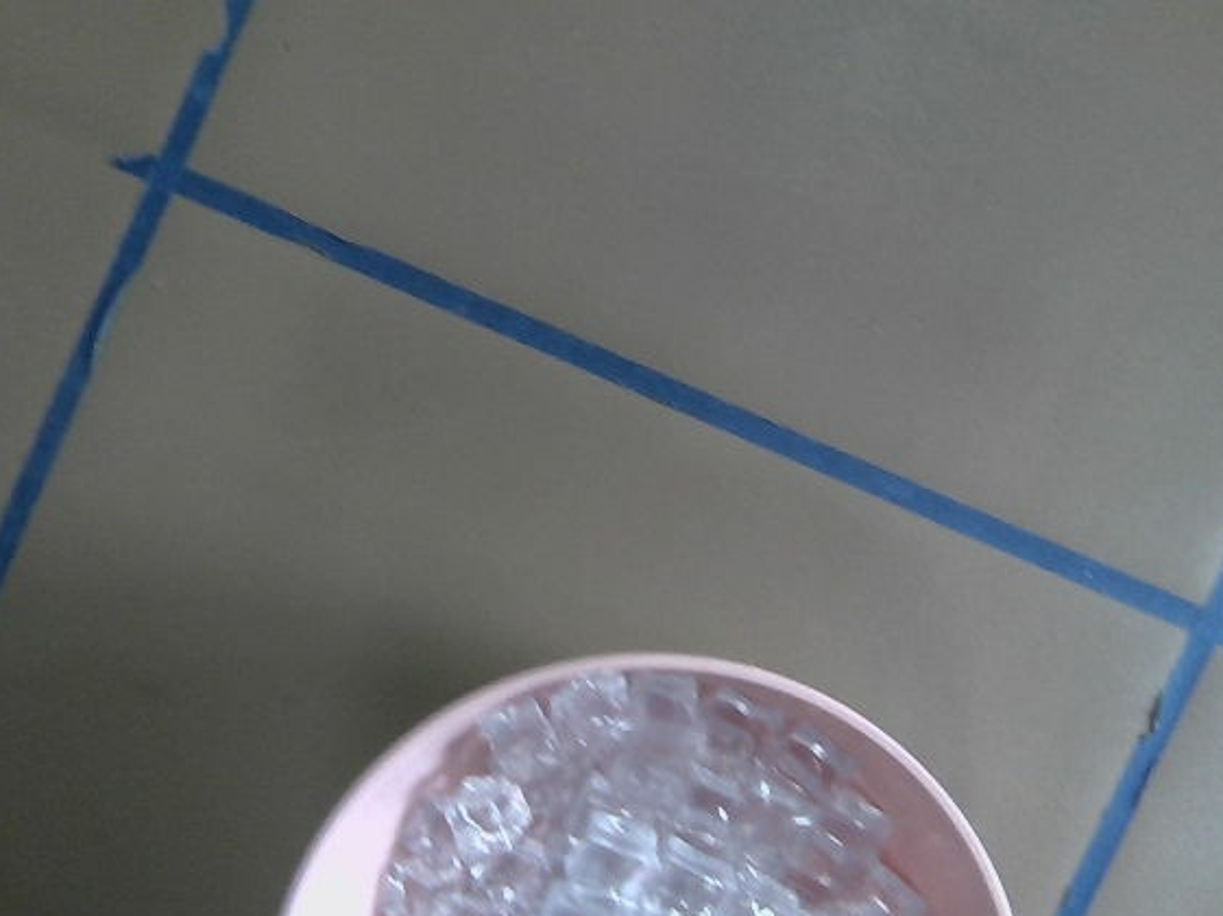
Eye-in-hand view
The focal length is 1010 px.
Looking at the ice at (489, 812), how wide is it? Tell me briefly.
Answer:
About 2.6 centimetres across.
